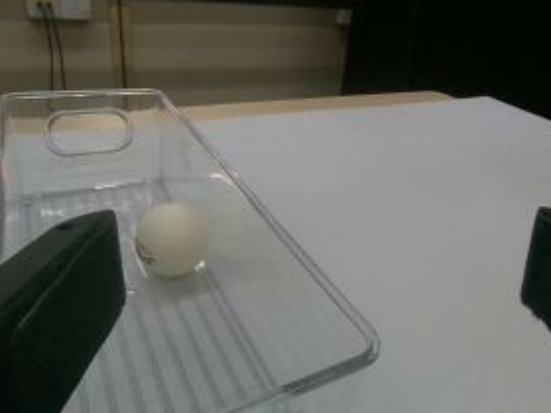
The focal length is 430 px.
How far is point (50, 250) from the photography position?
69mm

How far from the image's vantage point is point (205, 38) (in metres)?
1.528

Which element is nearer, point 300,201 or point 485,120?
point 300,201

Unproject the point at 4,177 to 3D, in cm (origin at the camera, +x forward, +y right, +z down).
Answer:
(18.3, -11.6, -1.2)

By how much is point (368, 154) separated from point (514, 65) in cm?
91.2

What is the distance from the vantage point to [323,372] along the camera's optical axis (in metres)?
0.117

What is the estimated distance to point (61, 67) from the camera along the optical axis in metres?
1.346

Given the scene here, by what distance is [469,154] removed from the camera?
46.4 cm

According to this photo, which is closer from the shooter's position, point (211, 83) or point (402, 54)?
point (402, 54)

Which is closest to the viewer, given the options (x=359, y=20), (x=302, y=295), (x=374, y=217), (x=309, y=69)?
(x=302, y=295)

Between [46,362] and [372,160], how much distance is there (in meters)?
0.390

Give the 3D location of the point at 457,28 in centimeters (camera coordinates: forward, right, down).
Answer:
(126.3, 54.8, -53.6)

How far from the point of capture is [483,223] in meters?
0.342

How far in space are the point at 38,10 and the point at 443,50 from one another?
1.221 metres

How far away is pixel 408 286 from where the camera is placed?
0.266m

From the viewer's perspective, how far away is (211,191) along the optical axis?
24.2 centimetres

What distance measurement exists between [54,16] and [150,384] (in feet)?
4.483

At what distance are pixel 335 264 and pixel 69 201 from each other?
0.190m

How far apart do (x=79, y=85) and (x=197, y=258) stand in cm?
136.5

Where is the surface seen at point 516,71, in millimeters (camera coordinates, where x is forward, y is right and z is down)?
(1097, 630, -352)

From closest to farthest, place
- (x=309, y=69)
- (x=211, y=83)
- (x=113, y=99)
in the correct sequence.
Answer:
(x=113, y=99)
(x=211, y=83)
(x=309, y=69)

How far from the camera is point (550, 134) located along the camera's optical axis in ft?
1.832

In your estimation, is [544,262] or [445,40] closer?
[544,262]
